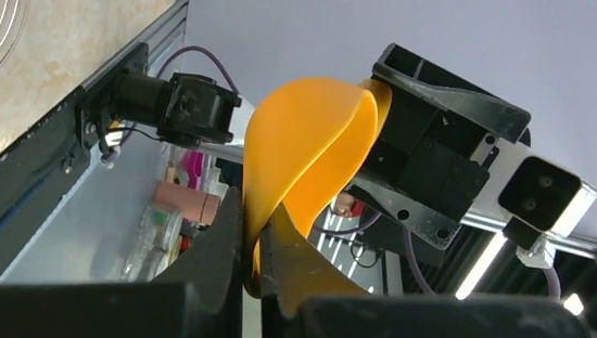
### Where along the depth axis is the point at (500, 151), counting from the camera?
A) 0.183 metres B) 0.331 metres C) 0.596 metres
B

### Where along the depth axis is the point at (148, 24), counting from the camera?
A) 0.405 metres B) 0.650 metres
B

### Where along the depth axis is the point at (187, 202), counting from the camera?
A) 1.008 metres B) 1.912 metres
A

